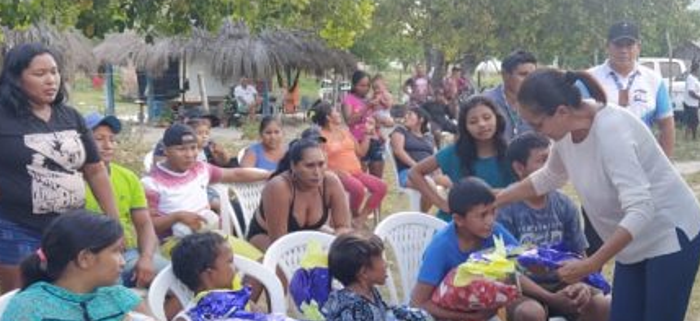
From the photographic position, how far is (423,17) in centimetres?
2149

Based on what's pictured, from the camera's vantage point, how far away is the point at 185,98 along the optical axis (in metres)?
29.2

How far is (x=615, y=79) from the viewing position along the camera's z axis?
624 cm

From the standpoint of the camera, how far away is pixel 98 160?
4.68m

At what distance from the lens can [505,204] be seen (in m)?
4.44

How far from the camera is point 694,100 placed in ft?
65.7

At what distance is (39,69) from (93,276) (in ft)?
4.81

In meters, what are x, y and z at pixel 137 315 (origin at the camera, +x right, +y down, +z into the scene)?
(-0.65, 0.48, 3.16)

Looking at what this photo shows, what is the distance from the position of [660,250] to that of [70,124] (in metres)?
2.58

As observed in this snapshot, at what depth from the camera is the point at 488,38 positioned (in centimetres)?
2109

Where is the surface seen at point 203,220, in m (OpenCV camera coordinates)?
(-0.88, 0.37, 6.25)

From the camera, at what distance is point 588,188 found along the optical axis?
3709mm

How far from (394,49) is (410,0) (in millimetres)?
17071

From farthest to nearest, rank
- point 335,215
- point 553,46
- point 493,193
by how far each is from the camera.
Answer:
point 553,46 > point 335,215 > point 493,193

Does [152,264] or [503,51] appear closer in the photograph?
[152,264]

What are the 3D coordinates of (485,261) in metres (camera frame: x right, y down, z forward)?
(0.54, 0.40, 3.94)

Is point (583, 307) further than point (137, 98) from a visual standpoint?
No

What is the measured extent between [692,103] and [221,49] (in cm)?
1316

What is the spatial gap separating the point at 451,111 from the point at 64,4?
12244 mm

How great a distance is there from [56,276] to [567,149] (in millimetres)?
1858

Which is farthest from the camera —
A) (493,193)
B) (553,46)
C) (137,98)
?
(137,98)

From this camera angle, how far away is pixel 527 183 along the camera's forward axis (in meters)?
4.24

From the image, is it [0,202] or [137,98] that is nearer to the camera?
[0,202]
